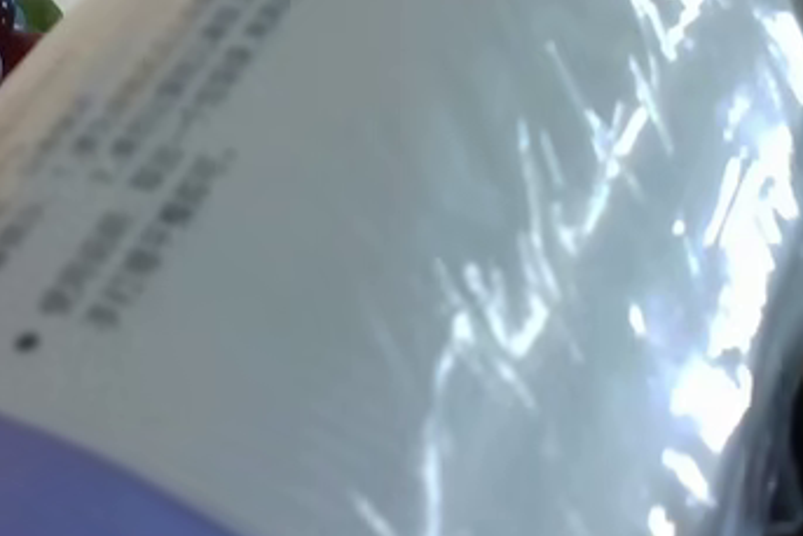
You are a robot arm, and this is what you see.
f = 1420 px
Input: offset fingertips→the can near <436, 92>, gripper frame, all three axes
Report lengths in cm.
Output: Right by 0.5 cm, then up by 3.6 cm, then back by 1.7 cm
